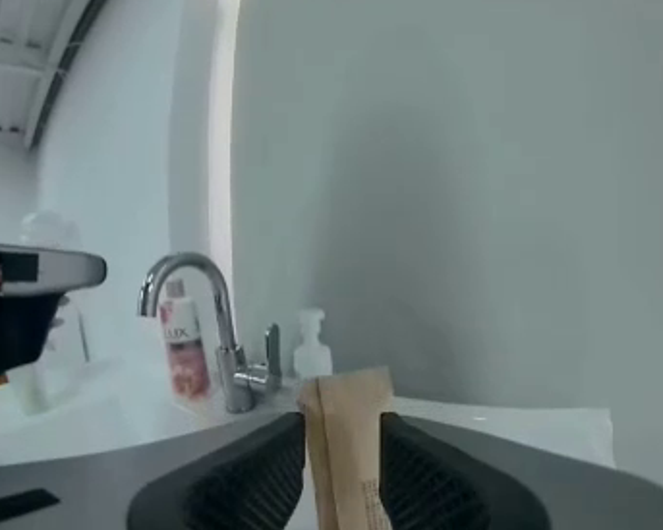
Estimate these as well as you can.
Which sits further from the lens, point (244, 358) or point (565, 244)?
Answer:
point (244, 358)
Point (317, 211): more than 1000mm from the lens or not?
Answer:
no
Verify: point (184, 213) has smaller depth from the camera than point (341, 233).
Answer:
no
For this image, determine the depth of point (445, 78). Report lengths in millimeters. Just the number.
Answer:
443
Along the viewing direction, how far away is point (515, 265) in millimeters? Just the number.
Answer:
405
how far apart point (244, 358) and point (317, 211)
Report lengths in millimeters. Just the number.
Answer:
318
